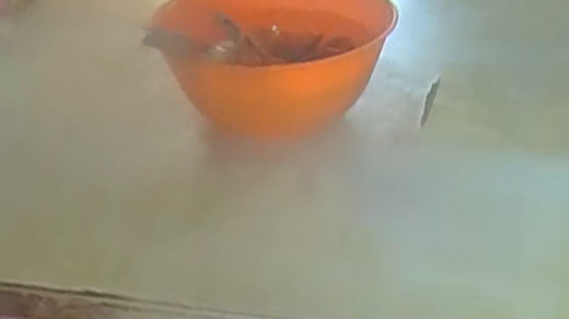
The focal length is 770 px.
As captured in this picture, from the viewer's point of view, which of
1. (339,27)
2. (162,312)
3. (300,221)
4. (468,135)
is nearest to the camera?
(162,312)

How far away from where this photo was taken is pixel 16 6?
0.84m

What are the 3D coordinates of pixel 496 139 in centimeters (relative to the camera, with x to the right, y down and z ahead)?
(15.5, -1.4, 55.7)

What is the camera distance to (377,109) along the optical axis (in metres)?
0.61

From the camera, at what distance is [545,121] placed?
558 millimetres

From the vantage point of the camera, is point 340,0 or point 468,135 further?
point 340,0

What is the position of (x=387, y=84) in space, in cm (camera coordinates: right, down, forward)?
(8.7, -6.3, 64.5)

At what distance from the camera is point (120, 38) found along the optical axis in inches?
30.96

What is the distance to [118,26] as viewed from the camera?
2.624 ft

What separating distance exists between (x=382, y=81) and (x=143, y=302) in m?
0.31

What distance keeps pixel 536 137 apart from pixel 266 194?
19.9 centimetres

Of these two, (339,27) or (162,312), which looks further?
(339,27)

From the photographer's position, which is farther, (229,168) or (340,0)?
(340,0)

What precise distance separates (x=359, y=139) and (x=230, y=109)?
0.11m

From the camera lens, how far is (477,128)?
0.57 m

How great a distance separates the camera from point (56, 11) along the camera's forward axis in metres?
0.86

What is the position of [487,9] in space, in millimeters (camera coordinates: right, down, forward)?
(213, -158, 797)

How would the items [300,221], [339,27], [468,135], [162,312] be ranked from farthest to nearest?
[339,27]
[468,135]
[300,221]
[162,312]

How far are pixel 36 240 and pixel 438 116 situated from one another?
1.106 feet

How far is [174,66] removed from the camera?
0.51 m

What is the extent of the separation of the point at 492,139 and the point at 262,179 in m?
0.17

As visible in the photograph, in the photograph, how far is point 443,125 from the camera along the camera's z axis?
22.85 inches

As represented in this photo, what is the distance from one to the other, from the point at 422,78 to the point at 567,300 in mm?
261
